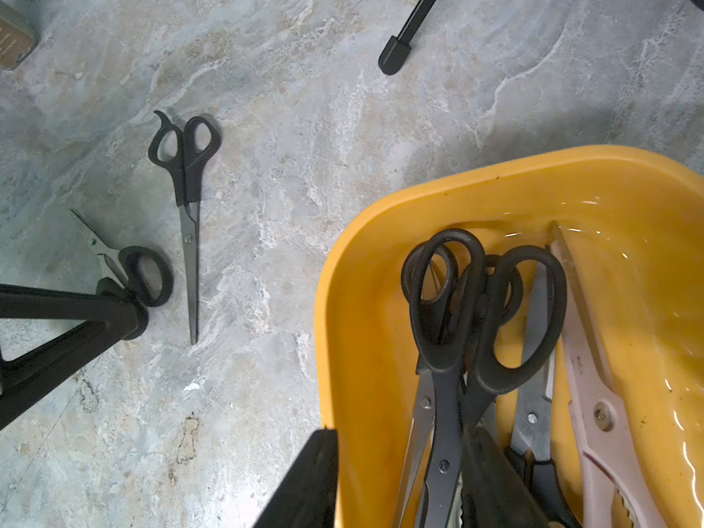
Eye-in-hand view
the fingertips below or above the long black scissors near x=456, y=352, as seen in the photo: below
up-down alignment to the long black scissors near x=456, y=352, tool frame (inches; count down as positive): 1.1
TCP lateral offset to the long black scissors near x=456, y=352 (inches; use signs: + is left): -1.1
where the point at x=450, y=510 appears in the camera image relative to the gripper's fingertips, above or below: below
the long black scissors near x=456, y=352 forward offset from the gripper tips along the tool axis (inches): 2.5
